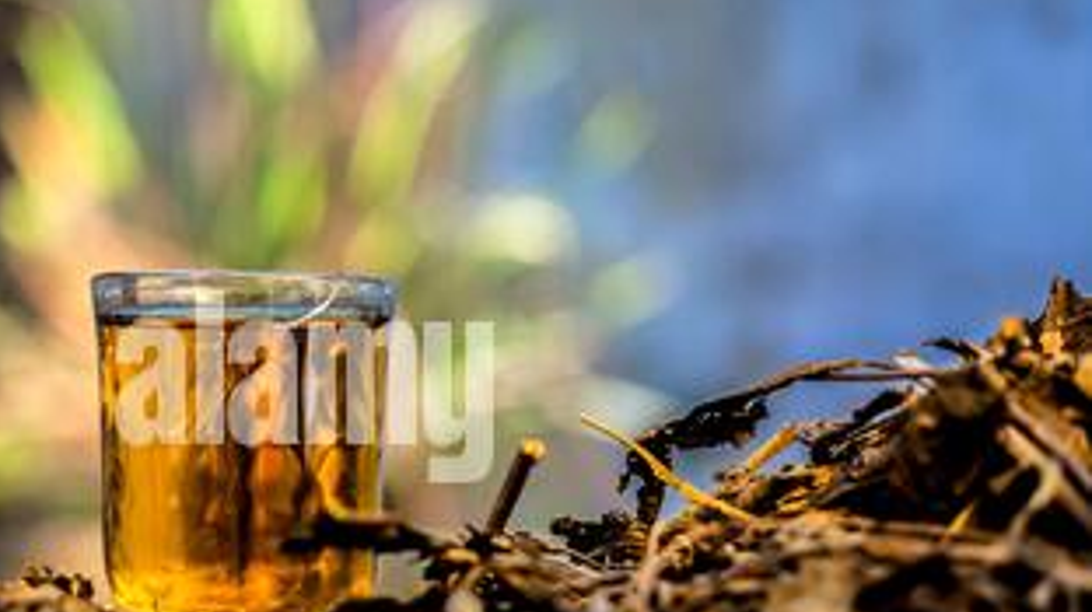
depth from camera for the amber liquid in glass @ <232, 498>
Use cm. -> Approximately 56.7 centimetres
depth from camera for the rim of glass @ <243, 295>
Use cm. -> Approximately 57.0 centimetres
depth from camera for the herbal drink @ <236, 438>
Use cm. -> Approximately 56.9 centimetres
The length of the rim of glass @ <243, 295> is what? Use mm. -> Approximately 58 millimetres
